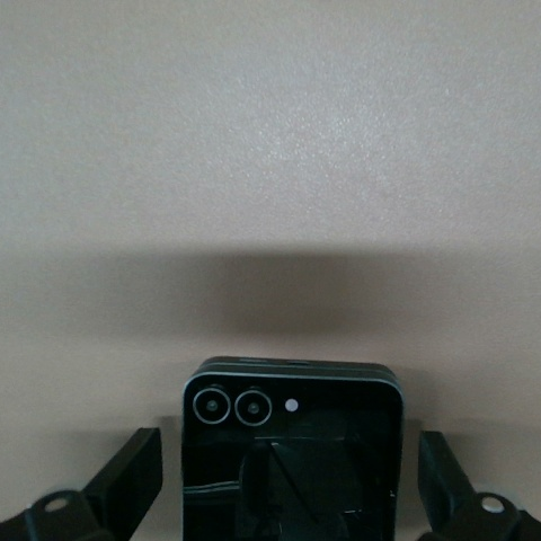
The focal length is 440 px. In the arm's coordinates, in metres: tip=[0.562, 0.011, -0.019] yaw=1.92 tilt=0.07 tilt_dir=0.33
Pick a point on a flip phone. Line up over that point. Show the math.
Flip phone: at (291, 451)
Going straight down, the gripper lands at: (291, 440)
Gap right in the picture ≈ 0.002 m
Gap up in the picture ≈ 0.012 m, ignoring height (the point only appears below the landing spot because of the viewpoint)
Picture right, in the arm's axes = (cos(yaw), sin(yaw)) = (cos(1.92), sin(1.92)) = (-0.342, 0.940)
Picture up, in the arm's axes = (-sin(yaw), cos(yaw)) = (-0.940, -0.342)
Move = gap right · picture right + gap up · picture up = 0.002 · (-0.342, 0.940) + 0.012 · (-0.940, -0.342) = (-0.012, -0.002) m
New position = tip + move = (0.562, 0.011) + (-0.012, -0.002) = (0.550, 0.009) m
Length of the move = √((-0.012)² + (-0.002)²) = 0.012 m
Lined up already (within 0.02 m)? 0.012 < 0.02, so yes
